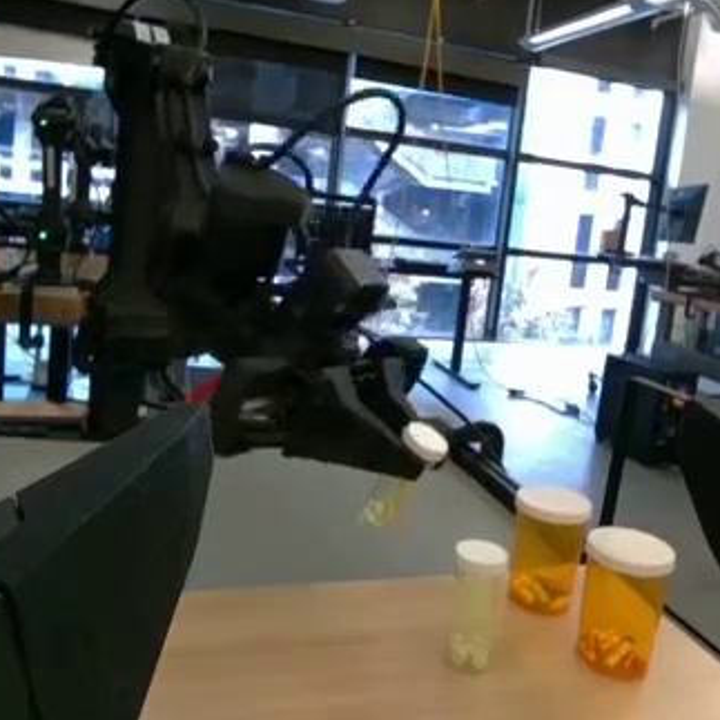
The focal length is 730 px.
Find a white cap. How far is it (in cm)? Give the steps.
Position in the image: (629, 551)
Edge pixels: (586, 541), (675, 563)
Apparent size = sqrt((675 - 586)^2 + (563 - 541)^2) = 92 px
Physical size ≈ 4.6 cm
Depth = focal length * physical size / apparent size = 730 * 4.6 / 92 = 36.5 cm
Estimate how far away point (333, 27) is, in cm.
361.6
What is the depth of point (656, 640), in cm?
38.5
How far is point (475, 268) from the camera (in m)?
3.85
